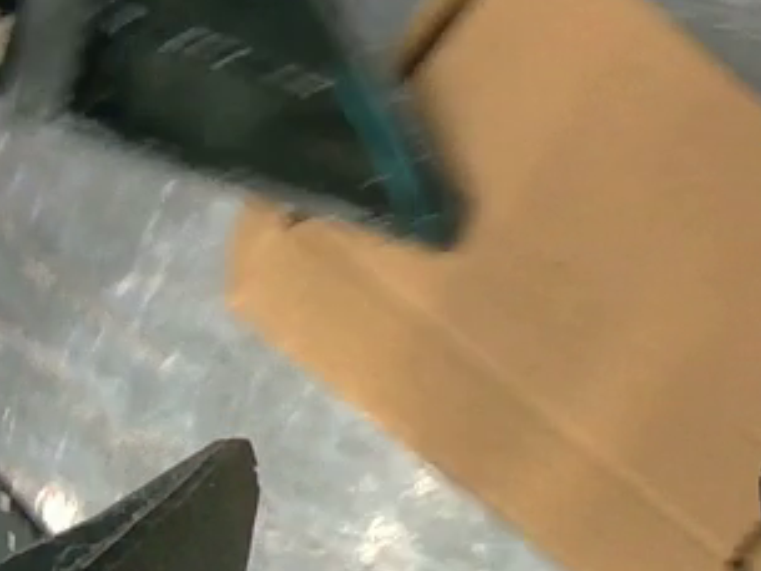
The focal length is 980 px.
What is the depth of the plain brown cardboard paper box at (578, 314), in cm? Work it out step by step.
Physical span ≈ 10.6 cm
Endpoints: (446, 472), (757, 101)
Span in the image = √((757 - 446)² + (472 - 101)²) = 484 px
Depth = focal length × physical span / span in the image = 980 × 10.6 / 484 = 21.5 cm
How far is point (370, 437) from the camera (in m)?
0.290
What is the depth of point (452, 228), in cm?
20.7
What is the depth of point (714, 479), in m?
0.214
